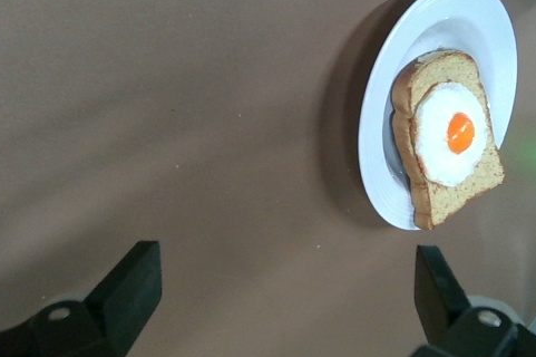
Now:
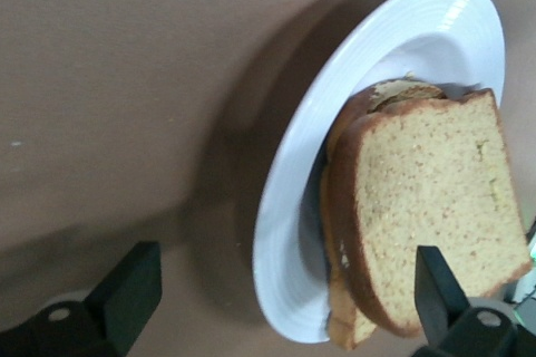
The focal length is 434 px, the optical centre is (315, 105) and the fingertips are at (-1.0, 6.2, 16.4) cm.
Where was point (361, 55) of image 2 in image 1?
[401, 41]
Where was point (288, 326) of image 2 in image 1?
[390, 216]
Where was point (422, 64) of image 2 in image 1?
[449, 38]
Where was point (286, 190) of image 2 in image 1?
[371, 130]
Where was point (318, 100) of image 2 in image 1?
[379, 73]
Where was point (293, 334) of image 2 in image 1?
[394, 222]
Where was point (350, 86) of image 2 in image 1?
[397, 61]
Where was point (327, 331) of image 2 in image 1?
[415, 222]
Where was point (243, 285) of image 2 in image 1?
[357, 198]
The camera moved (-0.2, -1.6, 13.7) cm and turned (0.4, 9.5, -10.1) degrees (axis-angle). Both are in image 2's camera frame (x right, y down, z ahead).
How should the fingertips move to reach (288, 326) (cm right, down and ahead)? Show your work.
In image 1: (390, 216)
Lens distortion: small
With the camera's turn undone = (390, 216) rotated by (-0.4, -9.5, 10.1) degrees = (297, 223)
Disparity in y = 223 - 326 = -103 px
Pixels from centre = 223 - 105 = 118 px
Depth = (focal length * move down - pixels from centre * move ahead) / disparity = (434 * (-1.6) - 118 * 13.7) / (-103) = (-694.4 - 1616.6) / (-103) = -2311 / (-103) = 22.4 cm
Right of the camera = (x - centre x) * depth / focal length = (288 - 315) * 22.4 / 434 = -1.4 cm
Down from the camera = (y - centre y) * depth / focal length = (326 - 105) * 22.4 / 434 = 11.4 cm
Offset = (right, down, depth) - fingertips = (-1.4, 11.4, 22.4) - (-1.0, 6.2, 16.4) = (-0.4, 5.2, 6.0) cm
Between the fingers? no
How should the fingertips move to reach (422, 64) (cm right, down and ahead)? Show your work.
In image 1: (449, 38)
Lens distortion: small
With the camera's turn undone = (449, 38) rotated by (-0.4, -9.5, 10.1) degrees = (383, 61)
Disparity in x = 383 - 422 = -39 px
Pixels from centre = 383 - 315 = 68 px
Depth = (focal length * move right - pixels from centre * move ahead) / disparity = (434 * (-0.2) - 68 * 13.7) / (-39) = (-86.8 - 931.6) / (-39) = -1018.4 / (-39) = 26.1 cm
Right of the camera = (x - centre x) * depth / focal length = (422 - 315) * 26.1 / 434 = 6.4 cm
Down from the camera = (y - centre y) * depth / focal length = (64 - 105) * 26.1 / 434 = -2.5 cm
Offset = (right, down, depth) - fingertips = (6.4, -2.5, 26.1) - (-1.0, 6.2, 16.4) = (7.4, -8.7, 9.7) cm
Between the fingers? no
